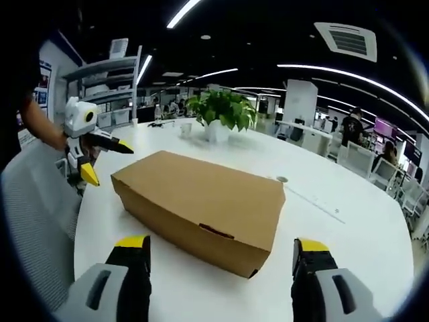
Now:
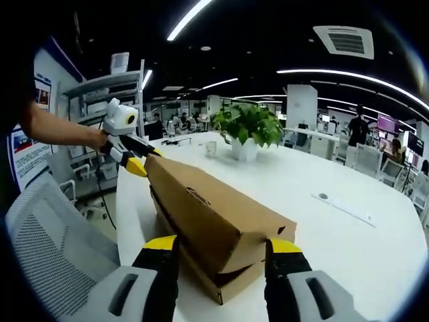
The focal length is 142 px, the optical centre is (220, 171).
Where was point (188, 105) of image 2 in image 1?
[187, 92]
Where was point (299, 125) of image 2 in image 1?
[296, 120]
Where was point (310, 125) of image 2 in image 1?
[306, 121]
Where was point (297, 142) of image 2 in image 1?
[292, 136]
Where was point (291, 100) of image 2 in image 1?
[290, 95]
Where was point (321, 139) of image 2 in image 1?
[314, 135]
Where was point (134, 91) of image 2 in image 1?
[132, 75]
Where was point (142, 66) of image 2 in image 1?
[139, 52]
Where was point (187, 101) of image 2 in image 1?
[186, 88]
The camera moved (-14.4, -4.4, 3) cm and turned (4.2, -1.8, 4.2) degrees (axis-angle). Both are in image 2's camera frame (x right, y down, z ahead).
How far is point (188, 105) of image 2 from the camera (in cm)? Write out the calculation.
In image 1: (187, 92)
Lens distortion: too large to triangulate
Estimated depth ≈ 595.7 cm
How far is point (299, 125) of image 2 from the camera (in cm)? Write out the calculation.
In image 1: (296, 120)
Lens distortion: too large to triangulate
Estimated depth ≈ 438.8 cm
